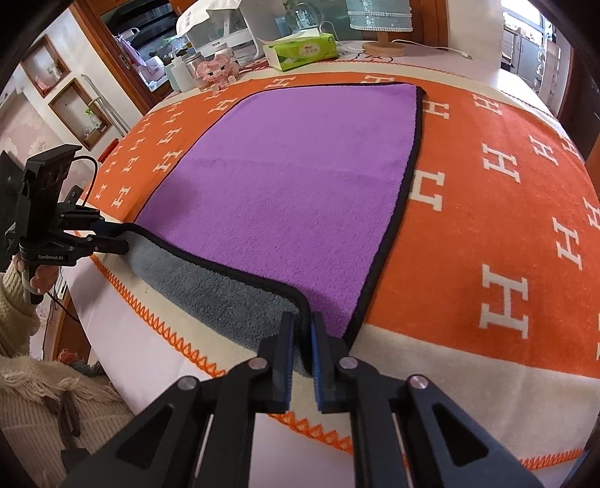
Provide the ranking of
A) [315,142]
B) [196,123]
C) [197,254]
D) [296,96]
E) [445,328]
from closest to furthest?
1. [445,328]
2. [197,254]
3. [315,142]
4. [296,96]
5. [196,123]

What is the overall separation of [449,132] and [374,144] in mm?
96

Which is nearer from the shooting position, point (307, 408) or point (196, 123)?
point (307, 408)

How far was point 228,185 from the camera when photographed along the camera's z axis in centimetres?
21.4

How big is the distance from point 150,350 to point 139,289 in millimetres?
69

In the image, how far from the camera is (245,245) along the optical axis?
17.6 cm

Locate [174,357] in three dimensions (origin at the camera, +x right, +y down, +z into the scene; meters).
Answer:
(-0.104, 0.082, 0.156)

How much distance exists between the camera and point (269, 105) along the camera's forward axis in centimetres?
27.4

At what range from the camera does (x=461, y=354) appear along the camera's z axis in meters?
0.11

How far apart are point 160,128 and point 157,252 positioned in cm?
41.6

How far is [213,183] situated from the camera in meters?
0.22

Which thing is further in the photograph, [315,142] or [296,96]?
[296,96]

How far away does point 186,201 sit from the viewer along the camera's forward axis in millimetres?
225

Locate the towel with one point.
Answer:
[300,180]

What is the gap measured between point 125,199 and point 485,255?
1.549 feet

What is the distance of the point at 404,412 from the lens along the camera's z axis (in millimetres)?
61

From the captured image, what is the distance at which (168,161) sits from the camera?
0.968ft

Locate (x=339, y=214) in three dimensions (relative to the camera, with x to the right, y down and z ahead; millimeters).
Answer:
(29, -32, 167)
